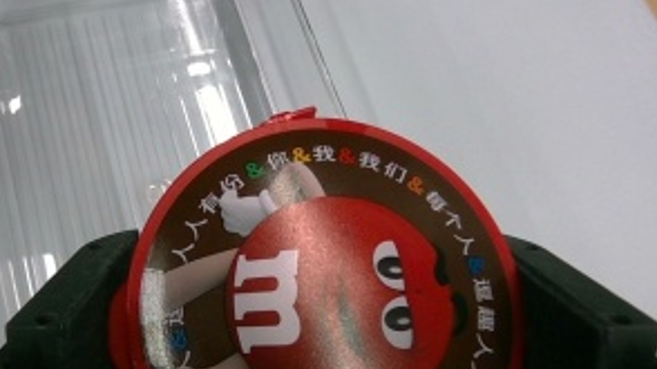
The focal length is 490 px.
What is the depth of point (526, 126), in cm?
29.8
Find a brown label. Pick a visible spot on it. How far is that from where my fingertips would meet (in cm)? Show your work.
Where the fingertips would meet: pixel (303, 258), depth ≈ 11.2 cm
Brown label: pixel (318, 336), depth ≈ 6.9 cm
Ahead = object depth - fingertip depth = 6.9 - 11.2 = -4.3 cm
Right of the fingertips ≈ -0.1 cm
Down from the fingertips ≈ 0.9 cm
Straight-line distance = √(ahead² + right² + down²) = √((-4.3)² + (-0.1)² + 0.9²) = 4.4 cm
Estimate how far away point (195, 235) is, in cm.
7.0
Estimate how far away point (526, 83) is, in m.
0.308
